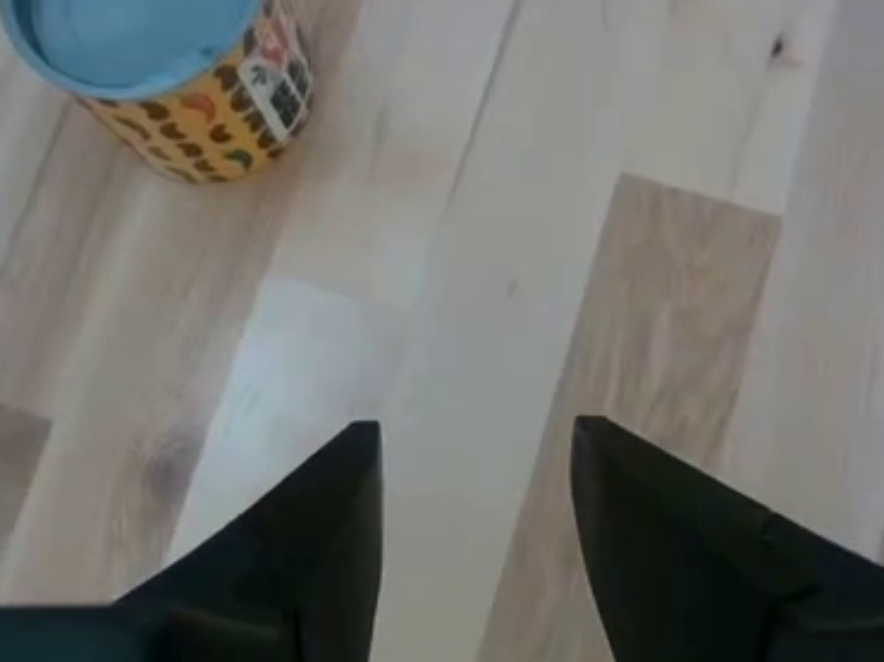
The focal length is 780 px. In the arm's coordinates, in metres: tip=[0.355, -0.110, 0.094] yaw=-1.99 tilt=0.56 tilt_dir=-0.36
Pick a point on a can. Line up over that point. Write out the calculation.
Can: at (149, 22)
Going straight down, the gripper lands at: (458, 467)
Gap right in the picture ≈ -0.072 m
Gap up in the picture ≈ 0.103 m
Picture right, in the arm's axes = (cos(yaw), sin(yaw)) = (cos(-1.99), sin(-1.99)) = (-0.407, -0.913)
Picture up, in the arm's axes = (-sin(yaw), cos(yaw)) = (0.913, -0.407)
Move = gap right × picture right + gap up × picture up = -0.072 × (-0.407, -0.913) + 0.103 × (0.913, -0.407) = (0.123, 0.024) m
New position = tip + move = (0.355, -0.110) + (0.123, 0.024) = (0.478, -0.086) m
Distance to move = √(0.123² + 0.024²) = 0.125 m
Lined up before moving (within 0.02 m)? 0.125 ≥ 0.02, so no
